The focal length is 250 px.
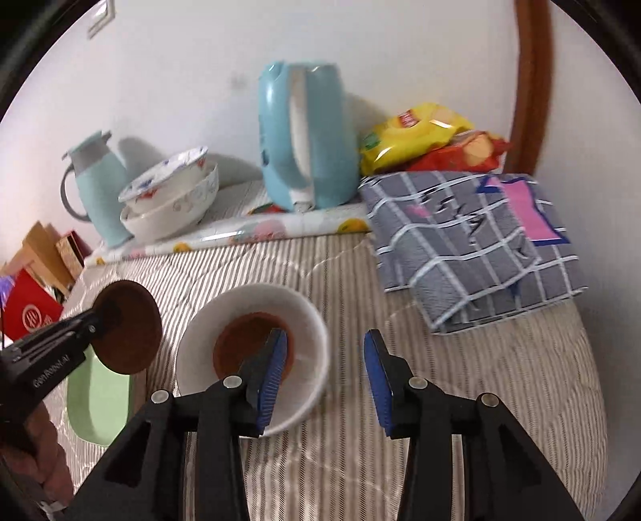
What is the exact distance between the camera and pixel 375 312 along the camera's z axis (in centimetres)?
23.6

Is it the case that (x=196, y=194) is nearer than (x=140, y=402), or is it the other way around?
(x=140, y=402)

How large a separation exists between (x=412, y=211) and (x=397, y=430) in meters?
0.21

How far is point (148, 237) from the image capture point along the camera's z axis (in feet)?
1.02

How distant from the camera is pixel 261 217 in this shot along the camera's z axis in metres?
0.31

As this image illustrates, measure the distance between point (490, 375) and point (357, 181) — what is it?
29.7 cm

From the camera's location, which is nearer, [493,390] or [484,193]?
[493,390]

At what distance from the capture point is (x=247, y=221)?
31.1cm

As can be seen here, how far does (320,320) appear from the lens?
0.546 ft

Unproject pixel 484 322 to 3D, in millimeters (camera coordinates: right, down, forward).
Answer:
(160, 50, 207)

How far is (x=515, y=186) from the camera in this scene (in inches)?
9.24

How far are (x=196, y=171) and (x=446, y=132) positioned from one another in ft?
1.22

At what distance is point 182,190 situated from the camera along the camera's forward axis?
0.31 m

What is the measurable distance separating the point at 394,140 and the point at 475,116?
22.3 centimetres

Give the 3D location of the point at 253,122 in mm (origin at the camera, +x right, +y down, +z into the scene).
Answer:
(-130, -268, 367)

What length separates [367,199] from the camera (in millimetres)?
258

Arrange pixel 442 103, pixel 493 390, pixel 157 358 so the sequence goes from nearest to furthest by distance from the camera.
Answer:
pixel 493 390, pixel 157 358, pixel 442 103
